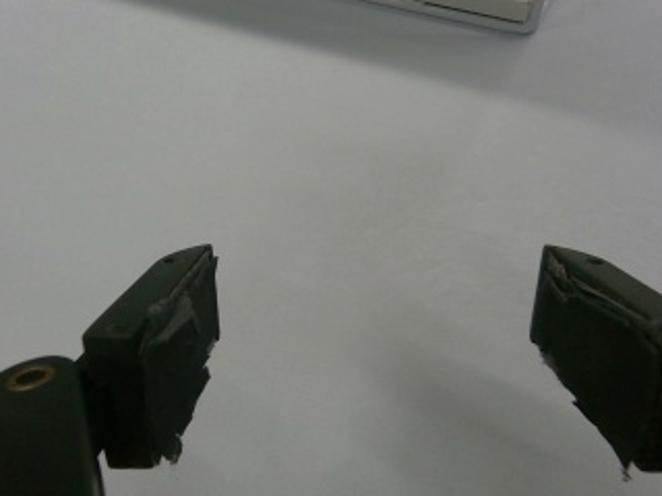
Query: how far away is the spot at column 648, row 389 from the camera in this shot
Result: 2.6in
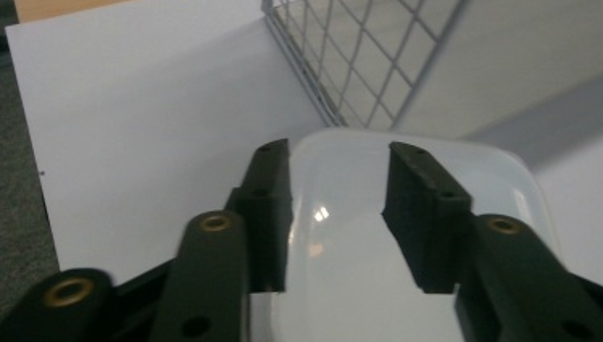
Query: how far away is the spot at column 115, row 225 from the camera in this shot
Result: 7.9in
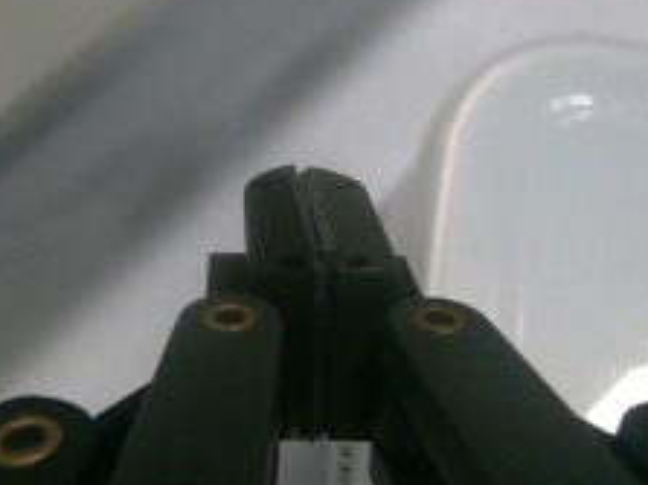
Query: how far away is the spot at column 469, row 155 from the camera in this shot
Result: 6.7in
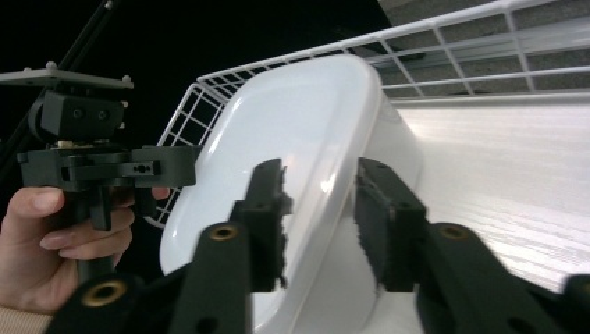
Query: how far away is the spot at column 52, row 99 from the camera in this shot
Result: 7.6in
